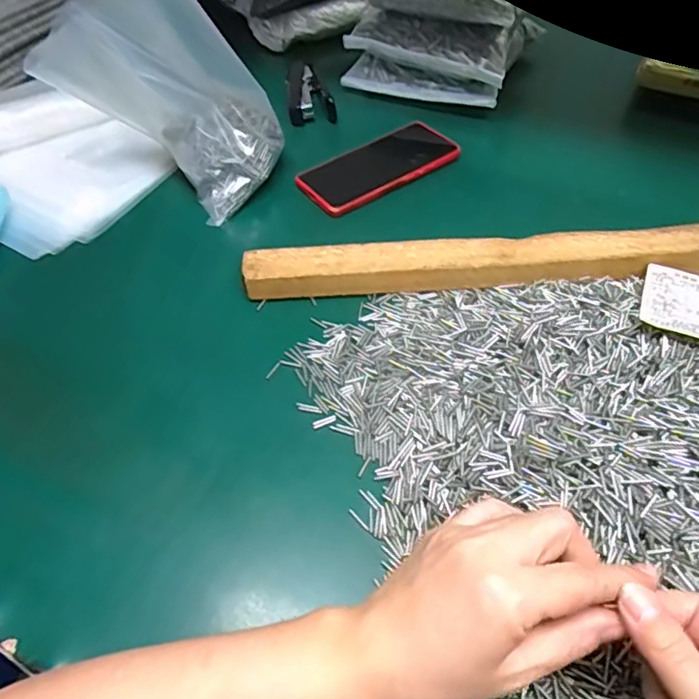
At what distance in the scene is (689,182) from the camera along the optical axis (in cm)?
60.6

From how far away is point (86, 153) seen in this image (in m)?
0.65

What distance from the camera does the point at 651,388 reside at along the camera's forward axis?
1.269ft

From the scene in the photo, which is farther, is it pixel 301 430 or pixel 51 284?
pixel 51 284

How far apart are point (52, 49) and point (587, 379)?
1.659 ft

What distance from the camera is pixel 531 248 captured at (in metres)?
0.47

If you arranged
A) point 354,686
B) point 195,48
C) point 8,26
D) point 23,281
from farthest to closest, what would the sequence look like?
point 8,26 > point 23,281 > point 195,48 > point 354,686

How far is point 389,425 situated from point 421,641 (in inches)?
6.74

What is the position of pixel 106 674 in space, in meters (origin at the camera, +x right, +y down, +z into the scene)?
(-0.116, 0.155, 0.269)

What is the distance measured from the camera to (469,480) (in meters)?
0.36

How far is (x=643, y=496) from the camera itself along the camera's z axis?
1.099 ft

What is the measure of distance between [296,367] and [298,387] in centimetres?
1.9

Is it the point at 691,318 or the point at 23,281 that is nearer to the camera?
the point at 691,318

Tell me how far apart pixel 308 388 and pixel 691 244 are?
0.33 metres

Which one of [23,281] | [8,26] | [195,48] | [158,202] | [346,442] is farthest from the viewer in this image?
[8,26]

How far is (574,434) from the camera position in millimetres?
369

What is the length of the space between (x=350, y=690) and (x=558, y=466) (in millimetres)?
188

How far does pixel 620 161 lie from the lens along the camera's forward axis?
0.63 m

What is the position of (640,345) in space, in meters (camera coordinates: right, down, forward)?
(0.209, -0.003, 0.407)

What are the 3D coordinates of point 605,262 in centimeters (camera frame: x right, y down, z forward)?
(20.7, -7.0, 45.7)

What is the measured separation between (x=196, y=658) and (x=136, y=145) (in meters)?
0.57

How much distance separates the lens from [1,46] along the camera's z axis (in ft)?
2.37

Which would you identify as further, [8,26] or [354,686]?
[8,26]
